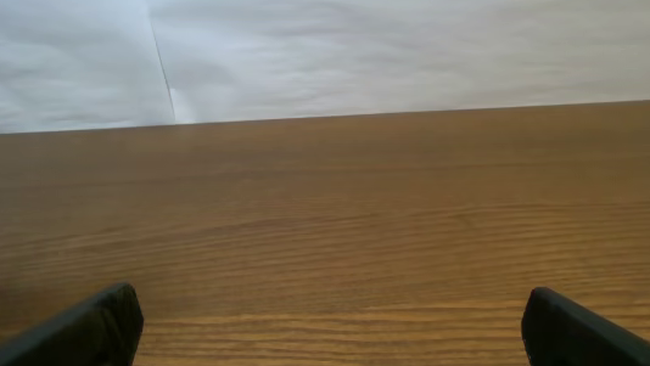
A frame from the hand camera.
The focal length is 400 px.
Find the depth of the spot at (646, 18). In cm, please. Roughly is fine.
Looking through the camera, the spot at (646, 18) is about 57 cm away.

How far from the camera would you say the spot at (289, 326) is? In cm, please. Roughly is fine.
The camera depth at the spot at (289, 326) is 31 cm.

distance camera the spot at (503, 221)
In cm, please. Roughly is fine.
The spot at (503, 221) has a depth from the camera of 40 cm.

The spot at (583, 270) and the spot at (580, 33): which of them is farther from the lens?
Of the spot at (583, 270) and the spot at (580, 33), the one sitting further away is the spot at (580, 33).

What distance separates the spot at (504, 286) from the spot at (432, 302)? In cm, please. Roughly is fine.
Straight-line distance, the spot at (504, 286) to the spot at (432, 302): 6 cm.

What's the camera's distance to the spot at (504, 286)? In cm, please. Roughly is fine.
In this image, the depth of the spot at (504, 286) is roughly 33 cm.

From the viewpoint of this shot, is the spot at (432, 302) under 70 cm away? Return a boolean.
True

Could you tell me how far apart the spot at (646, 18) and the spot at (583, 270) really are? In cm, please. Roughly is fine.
Measured point to point, the spot at (646, 18) and the spot at (583, 270) are 47 cm apart.

